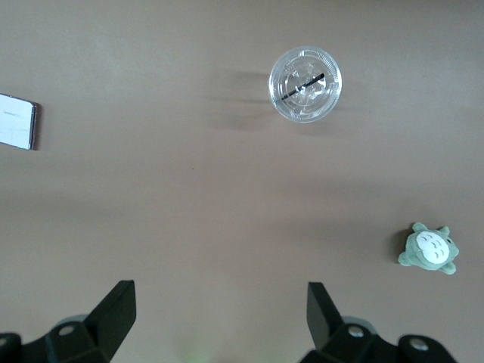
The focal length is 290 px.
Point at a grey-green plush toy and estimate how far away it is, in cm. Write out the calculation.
Pixel: (431, 249)
Endpoints: (406, 242), (458, 252)
Apparent size = √((458 - 406)² + (252 - 242)²) = 53 px
Physical size ≈ 10.6 cm
Depth = focal length · physical size / apparent size = 290 · 10.6 / 53 = 58.0 cm
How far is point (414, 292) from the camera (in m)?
0.630
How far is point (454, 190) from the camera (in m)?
0.580
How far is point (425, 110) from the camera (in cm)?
54.2
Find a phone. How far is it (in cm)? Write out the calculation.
Pixel: (17, 111)
Endpoints: (18, 98), (18, 147)
Apparent size = 147 - 98 = 49 px
Physical size ≈ 8.5 cm
Depth = focal length · physical size / apparent size = 290 · 8.5 / 49 = 50.3 cm
